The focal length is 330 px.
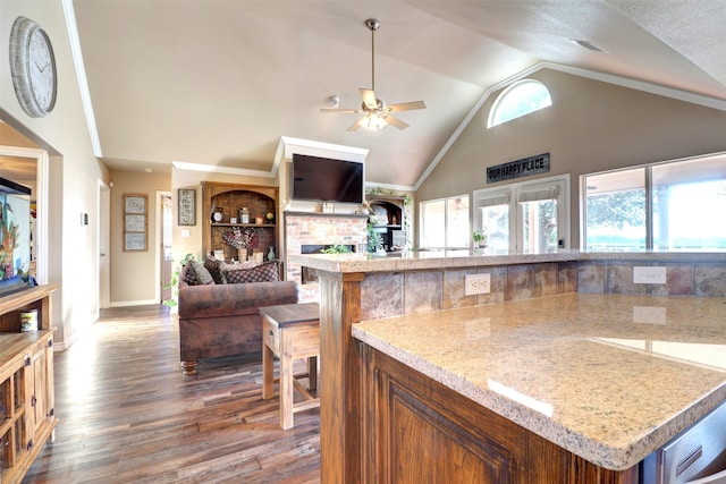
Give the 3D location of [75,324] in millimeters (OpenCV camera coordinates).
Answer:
(-3319, 956, 3826)

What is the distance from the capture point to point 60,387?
2.60 metres

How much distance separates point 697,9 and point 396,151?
4.85 metres

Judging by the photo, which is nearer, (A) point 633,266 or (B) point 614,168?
(A) point 633,266

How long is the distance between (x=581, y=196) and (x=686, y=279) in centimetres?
355

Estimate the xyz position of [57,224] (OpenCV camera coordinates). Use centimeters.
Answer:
(-309, -17, 335)

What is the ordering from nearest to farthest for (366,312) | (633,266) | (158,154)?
(366,312)
(633,266)
(158,154)

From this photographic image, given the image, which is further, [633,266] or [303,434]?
[303,434]

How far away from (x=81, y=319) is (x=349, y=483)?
179 inches

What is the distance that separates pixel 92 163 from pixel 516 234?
247 inches

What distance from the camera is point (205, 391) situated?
2.52 meters

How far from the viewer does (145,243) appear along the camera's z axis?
595 cm

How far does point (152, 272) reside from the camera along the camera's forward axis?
598 cm

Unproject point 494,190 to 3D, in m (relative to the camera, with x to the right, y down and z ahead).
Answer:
(2.20, -0.86, 5.55)

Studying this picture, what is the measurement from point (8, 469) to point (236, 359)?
1.79 metres

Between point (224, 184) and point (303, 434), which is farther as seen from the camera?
point (224, 184)

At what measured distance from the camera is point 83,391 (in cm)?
252

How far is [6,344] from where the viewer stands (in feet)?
5.26

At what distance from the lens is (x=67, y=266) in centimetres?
356

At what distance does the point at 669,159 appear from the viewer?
3.58 m

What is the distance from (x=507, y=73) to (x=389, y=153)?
2.25 meters

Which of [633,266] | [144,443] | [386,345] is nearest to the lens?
[386,345]

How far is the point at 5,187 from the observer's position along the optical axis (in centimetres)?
170
